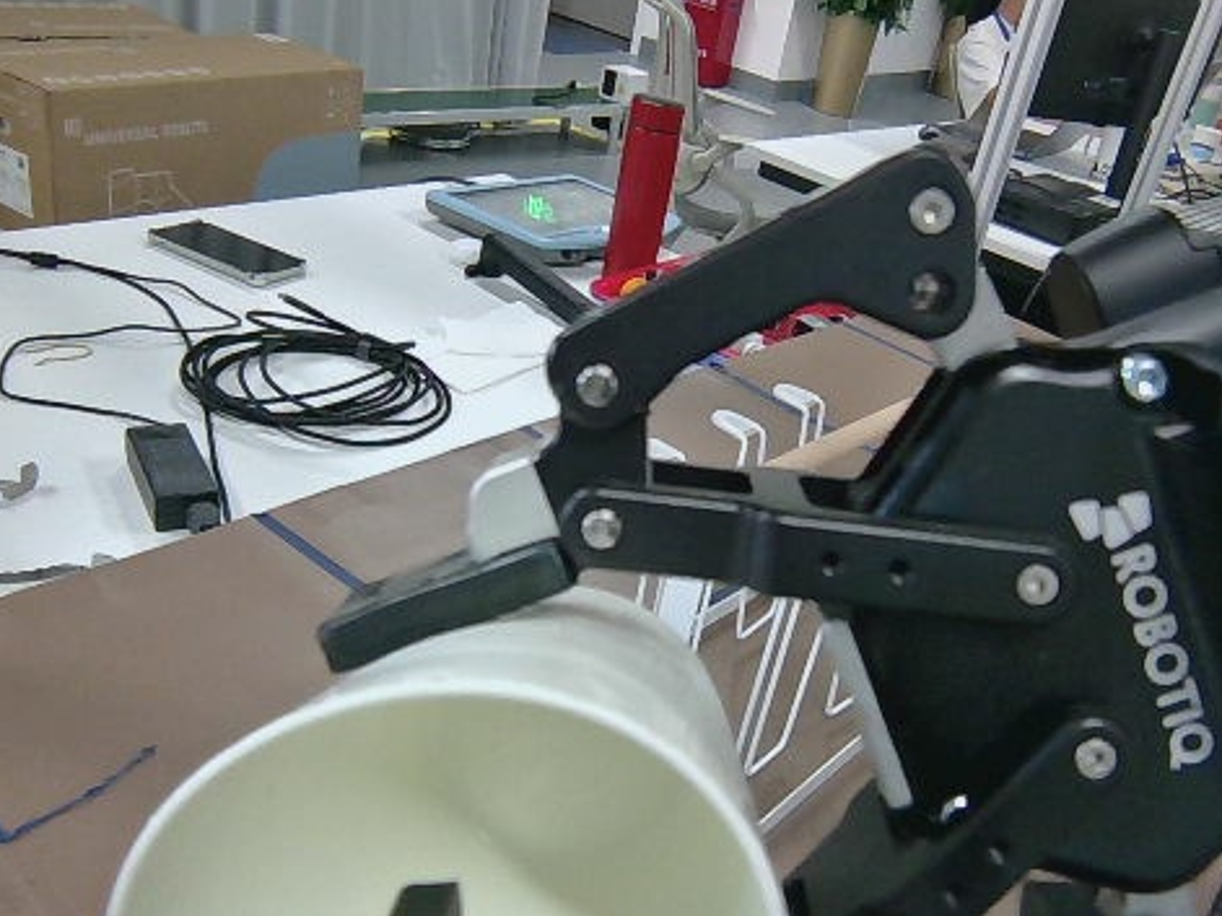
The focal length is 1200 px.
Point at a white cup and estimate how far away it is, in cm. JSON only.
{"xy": [538, 759], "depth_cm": 18.8}
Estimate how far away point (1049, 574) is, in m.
0.163
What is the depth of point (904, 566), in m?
0.167
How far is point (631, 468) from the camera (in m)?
0.173
